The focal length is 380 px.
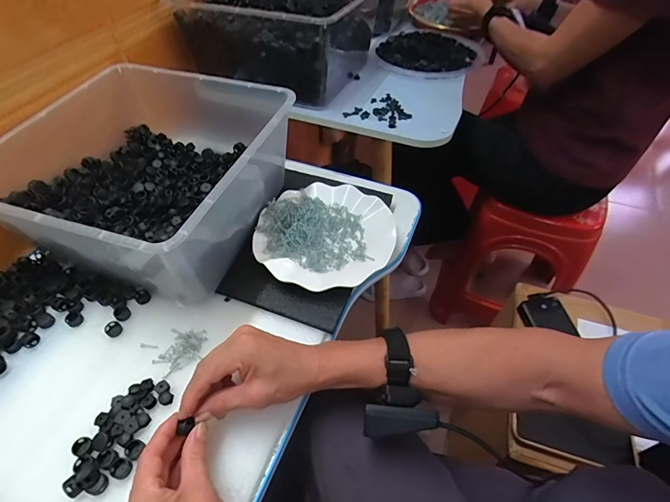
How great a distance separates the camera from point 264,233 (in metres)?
0.509

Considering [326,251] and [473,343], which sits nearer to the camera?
[473,343]

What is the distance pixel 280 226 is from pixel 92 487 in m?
0.332

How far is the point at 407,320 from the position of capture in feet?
3.853

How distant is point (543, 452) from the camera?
0.543 m

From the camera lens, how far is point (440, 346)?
1.256 feet

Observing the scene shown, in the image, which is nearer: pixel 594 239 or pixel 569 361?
pixel 569 361

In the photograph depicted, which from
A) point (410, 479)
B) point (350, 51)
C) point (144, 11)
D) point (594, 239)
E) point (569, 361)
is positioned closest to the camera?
point (569, 361)

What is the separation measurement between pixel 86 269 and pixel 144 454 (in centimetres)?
28.3

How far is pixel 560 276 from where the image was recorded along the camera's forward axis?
2.986 ft

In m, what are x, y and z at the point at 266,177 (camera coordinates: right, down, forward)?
(-0.102, -0.109, 0.569)

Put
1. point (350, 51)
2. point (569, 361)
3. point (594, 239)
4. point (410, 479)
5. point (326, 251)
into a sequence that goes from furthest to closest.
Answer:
point (594, 239), point (350, 51), point (326, 251), point (410, 479), point (569, 361)

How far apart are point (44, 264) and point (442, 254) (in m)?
0.959

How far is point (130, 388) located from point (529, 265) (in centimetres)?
122.2

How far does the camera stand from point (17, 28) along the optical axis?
0.454m

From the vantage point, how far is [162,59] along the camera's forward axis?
642 millimetres

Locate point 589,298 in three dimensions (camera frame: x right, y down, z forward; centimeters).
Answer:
(46.9, 8.8, 70.2)

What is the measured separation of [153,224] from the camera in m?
0.511

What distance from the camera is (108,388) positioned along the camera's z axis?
40.9 centimetres

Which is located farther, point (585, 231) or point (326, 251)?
point (585, 231)

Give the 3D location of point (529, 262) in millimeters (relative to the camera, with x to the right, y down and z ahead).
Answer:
(642, 39, 1255)

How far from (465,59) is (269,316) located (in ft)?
2.387

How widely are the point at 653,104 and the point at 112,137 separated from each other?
0.891 metres
